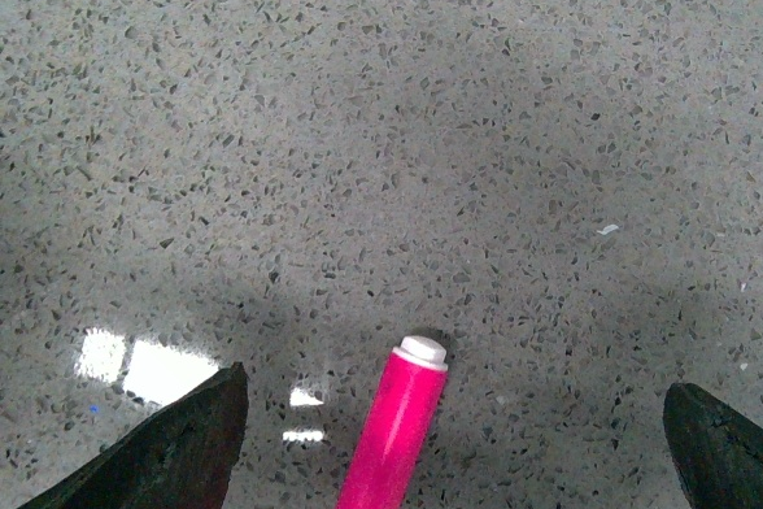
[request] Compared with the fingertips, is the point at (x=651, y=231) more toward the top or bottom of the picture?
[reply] top
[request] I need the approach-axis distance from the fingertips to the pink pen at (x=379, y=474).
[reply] 0.7cm
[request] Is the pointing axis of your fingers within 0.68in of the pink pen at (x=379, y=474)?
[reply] no
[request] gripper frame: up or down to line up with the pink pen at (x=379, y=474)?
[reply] down
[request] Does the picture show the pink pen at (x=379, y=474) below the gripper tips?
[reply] yes
